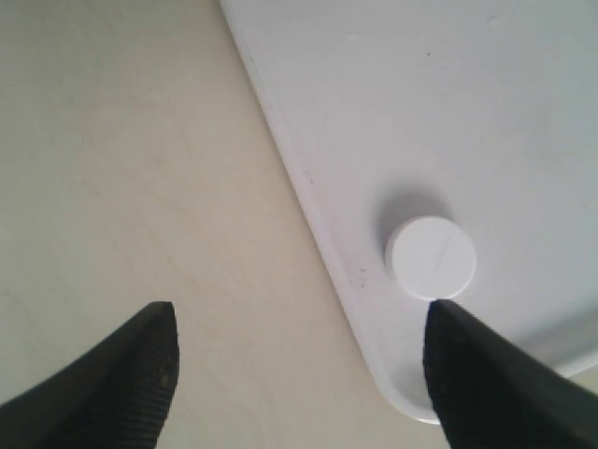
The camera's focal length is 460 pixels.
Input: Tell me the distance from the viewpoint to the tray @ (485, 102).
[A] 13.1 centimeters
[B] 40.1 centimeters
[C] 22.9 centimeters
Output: C
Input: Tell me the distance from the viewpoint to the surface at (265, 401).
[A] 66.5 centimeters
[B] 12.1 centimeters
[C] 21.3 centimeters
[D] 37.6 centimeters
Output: C
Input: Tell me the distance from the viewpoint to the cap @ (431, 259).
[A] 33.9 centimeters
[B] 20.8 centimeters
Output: B
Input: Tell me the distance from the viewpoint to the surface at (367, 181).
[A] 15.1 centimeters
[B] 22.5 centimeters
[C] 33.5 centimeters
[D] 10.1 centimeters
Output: B
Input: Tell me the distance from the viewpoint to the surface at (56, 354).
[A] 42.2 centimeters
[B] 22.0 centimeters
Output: B
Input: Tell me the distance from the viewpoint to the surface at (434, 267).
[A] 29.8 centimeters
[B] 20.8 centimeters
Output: B
